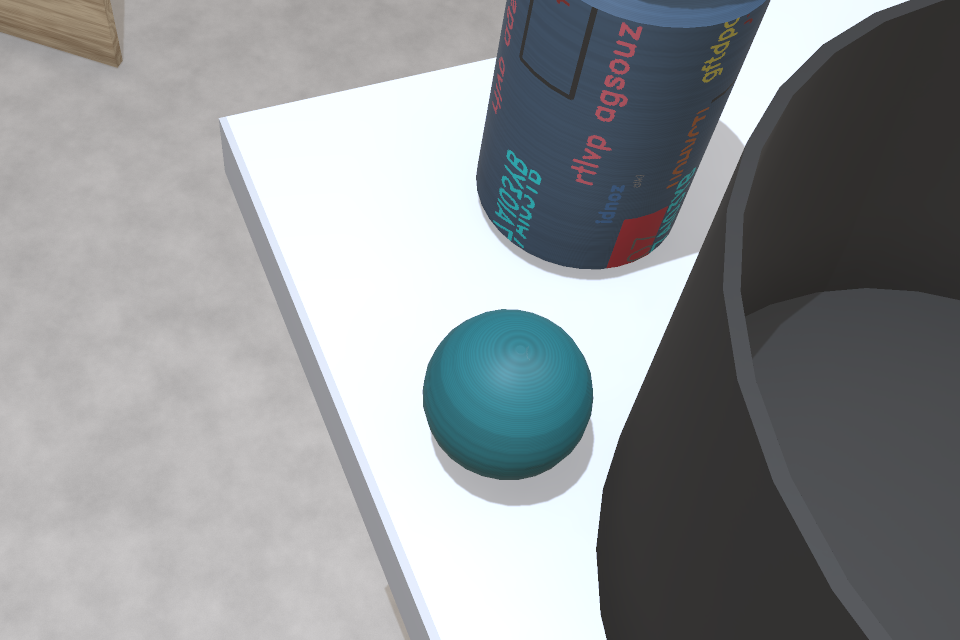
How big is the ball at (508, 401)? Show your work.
True size ~ 4.1 cm
Edges: (508, 309), (508, 479)
Size in the image = 479 - 309 = 170 px
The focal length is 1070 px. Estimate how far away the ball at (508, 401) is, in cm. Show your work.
Depth = focal length * true size / size in the image = 1070 * 4.1 / 170 = 25.8 cm
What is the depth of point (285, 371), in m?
1.124
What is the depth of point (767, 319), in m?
0.315
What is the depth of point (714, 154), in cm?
35.5
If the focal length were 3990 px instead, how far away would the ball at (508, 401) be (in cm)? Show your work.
Depth = focal length * true size / size in the image = 3990 * 4.1 / 170 = 96.2 cm
